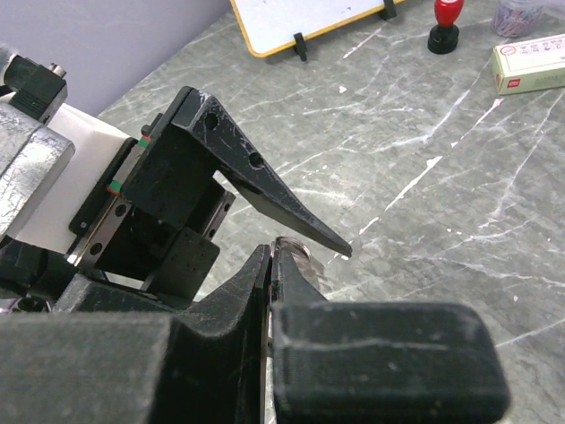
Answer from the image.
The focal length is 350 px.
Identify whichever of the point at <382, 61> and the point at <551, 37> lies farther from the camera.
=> The point at <382, 61>
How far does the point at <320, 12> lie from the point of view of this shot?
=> 543 millimeters
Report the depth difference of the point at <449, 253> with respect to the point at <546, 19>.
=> -95 millimeters
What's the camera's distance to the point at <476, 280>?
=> 365 millimeters
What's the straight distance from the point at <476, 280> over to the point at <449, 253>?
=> 38 millimeters
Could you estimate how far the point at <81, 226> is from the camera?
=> 152 millimeters
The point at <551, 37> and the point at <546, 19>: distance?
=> 87 millimeters
